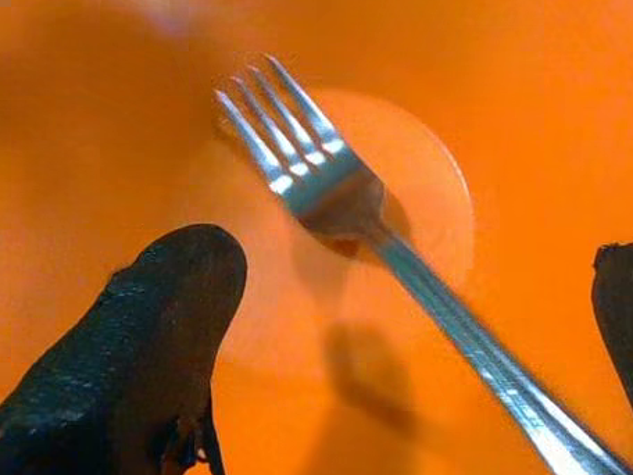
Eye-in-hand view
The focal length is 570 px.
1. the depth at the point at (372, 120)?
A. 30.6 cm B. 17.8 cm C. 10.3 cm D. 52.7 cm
B. 17.8 cm
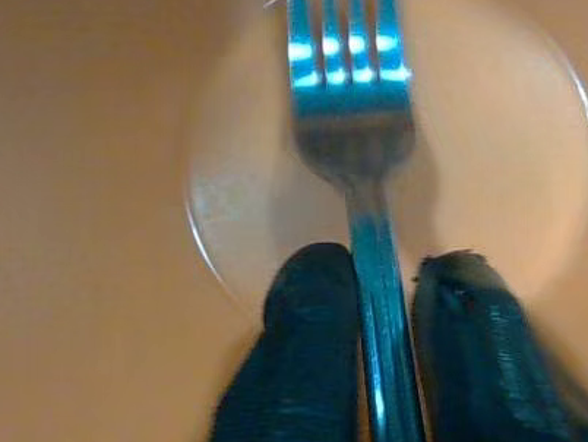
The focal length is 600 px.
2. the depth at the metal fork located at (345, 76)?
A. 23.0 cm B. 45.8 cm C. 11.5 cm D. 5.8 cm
C. 11.5 cm
